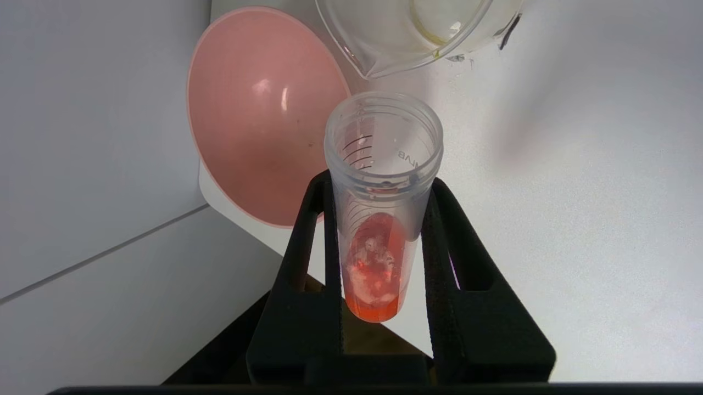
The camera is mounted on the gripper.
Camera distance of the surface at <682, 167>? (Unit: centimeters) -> 20.0 cm
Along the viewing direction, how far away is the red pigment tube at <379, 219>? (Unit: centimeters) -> 10.8 cm
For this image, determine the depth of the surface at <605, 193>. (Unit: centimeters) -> 22.3 cm
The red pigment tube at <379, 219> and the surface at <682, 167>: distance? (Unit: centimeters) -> 20.5 cm
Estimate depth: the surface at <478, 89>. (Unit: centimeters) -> 23.9 cm
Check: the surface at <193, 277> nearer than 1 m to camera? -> Yes
